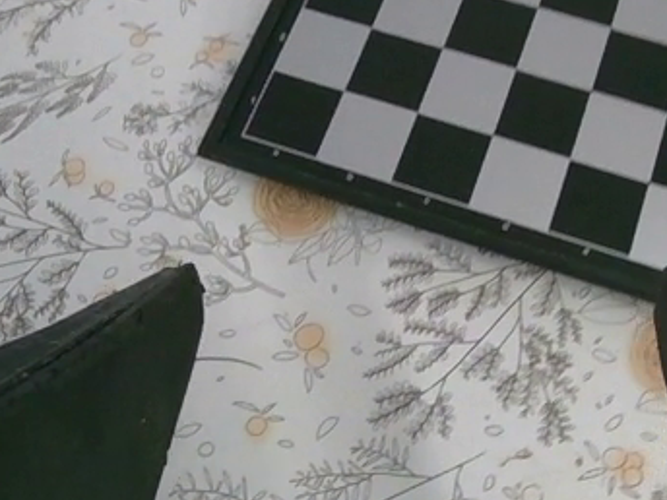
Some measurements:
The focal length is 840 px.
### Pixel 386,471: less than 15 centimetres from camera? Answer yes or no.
no

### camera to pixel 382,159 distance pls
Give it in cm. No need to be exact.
I'd say 37 centimetres.

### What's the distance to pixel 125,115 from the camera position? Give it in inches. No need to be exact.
I'd say 16 inches.

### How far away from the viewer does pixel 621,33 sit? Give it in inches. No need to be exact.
Its depth is about 15 inches.

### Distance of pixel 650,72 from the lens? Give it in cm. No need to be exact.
Roughly 36 centimetres from the viewpoint.

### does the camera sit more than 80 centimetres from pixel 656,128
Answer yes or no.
no

